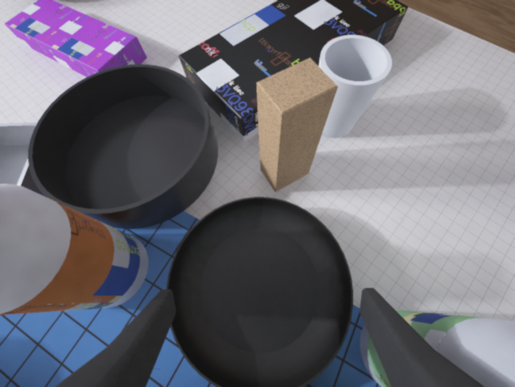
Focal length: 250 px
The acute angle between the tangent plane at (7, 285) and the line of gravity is 28°.
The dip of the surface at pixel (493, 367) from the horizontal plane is 65°.
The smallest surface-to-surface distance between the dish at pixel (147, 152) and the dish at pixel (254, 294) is 2.7 cm.
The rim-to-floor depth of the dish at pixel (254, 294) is 2.4 cm.
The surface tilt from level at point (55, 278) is 89°.
